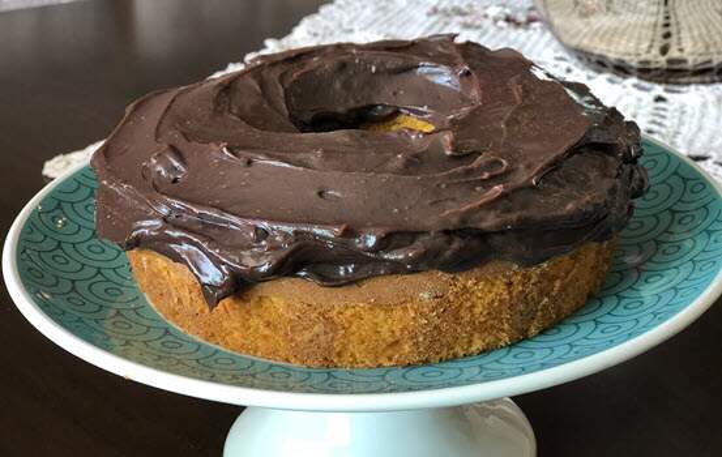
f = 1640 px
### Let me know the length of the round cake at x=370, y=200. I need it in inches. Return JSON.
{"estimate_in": 9.3}

